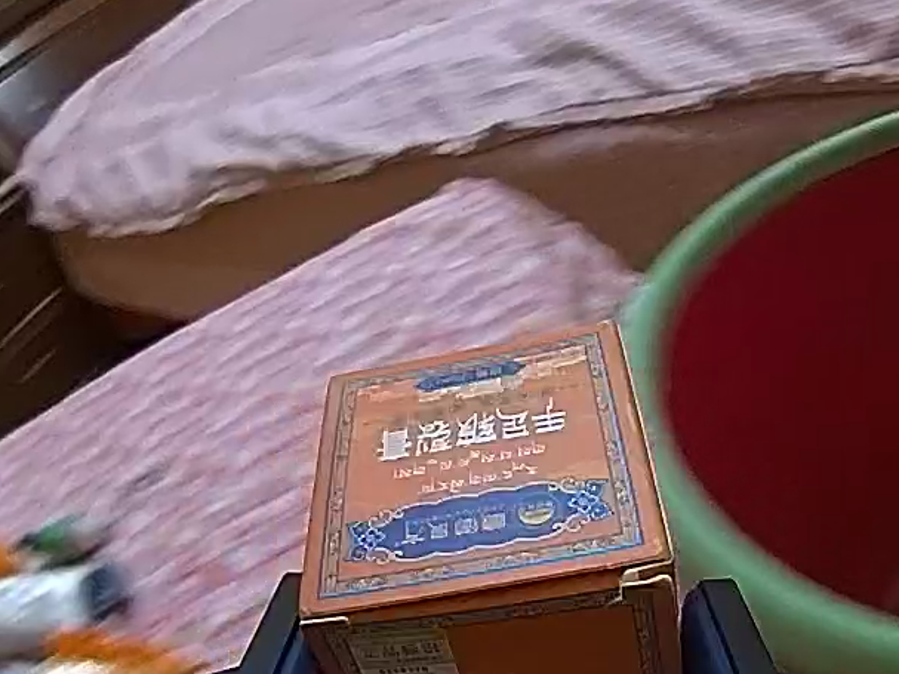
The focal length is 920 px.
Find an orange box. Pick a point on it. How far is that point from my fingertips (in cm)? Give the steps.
Where the fingertips would meet: pixel (525, 614), depth ≈ 12.9 cm
Orange box: pixel (492, 588), depth ≈ 10.1 cm
Forward = object depth - fingertip depth = 10.1 - 12.9 = -2.8 cm
Right of the fingertips ≈ -0.4 cm
Down from the fingertips ≈ -1.1 cm
Straight-line distance = √(forward² + right² + down²) = √((-2.8)² + (-0.4)² + (-1.1)²) = 3.0 cm
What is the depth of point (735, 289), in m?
0.33
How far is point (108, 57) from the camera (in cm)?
205.4
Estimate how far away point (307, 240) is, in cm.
121.6
